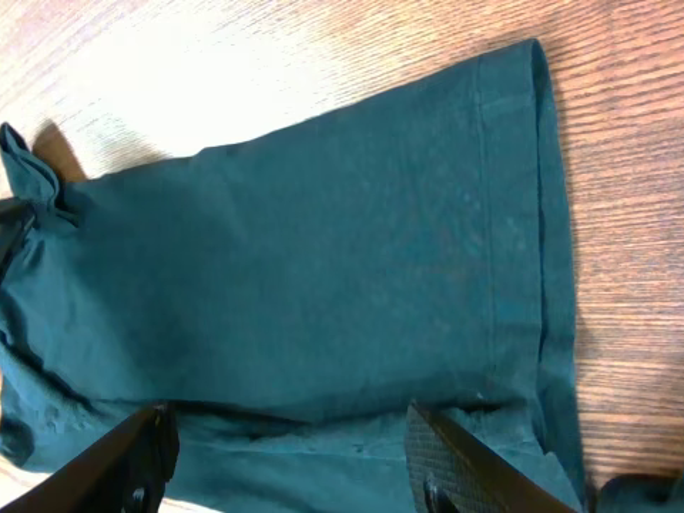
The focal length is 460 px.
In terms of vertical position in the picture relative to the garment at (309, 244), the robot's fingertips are further down.
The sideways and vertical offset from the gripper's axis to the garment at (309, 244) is 1.0 centimetres to the right and 3.4 centimetres down.
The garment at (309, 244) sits 17.8 centimetres from the gripper's fingertips.
